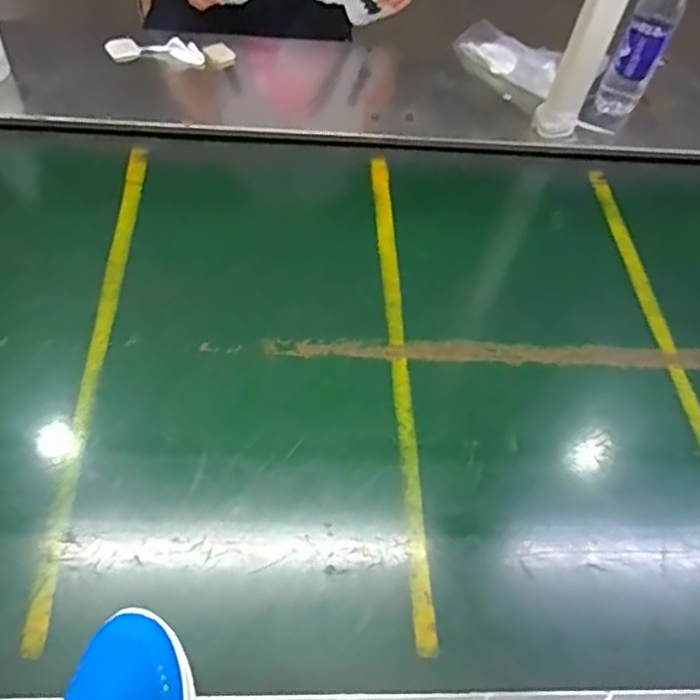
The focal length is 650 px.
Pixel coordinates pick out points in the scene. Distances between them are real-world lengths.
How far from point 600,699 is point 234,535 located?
13.89 inches

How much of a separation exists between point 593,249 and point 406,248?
0.330 m

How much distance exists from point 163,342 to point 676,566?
1.977 ft

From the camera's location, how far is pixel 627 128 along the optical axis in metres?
1.139

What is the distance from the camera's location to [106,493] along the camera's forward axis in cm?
62.8

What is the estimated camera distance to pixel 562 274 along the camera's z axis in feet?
3.992

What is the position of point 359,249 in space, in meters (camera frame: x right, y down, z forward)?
(0.015, -0.179, 1.176)

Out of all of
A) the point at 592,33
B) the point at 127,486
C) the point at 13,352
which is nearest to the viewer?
the point at 127,486

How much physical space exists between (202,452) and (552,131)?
73.1 centimetres

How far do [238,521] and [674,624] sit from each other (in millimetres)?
429

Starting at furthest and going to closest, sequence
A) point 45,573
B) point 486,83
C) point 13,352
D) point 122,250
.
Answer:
point 486,83 > point 122,250 > point 13,352 > point 45,573

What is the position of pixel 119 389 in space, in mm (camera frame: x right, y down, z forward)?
(-255, 44, 698)

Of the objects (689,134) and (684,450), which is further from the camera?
(689,134)

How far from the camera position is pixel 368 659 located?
557 millimetres

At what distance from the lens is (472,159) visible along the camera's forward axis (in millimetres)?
1051

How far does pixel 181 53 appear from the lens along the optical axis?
3.436 ft

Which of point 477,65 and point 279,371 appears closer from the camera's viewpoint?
point 279,371

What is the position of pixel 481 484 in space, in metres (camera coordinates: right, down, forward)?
(0.139, 0.144, 0.687)

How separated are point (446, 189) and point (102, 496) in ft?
2.354

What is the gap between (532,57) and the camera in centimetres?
113.9

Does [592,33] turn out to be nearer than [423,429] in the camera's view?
No

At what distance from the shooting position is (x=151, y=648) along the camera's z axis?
0.485 metres

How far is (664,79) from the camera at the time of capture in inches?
47.81
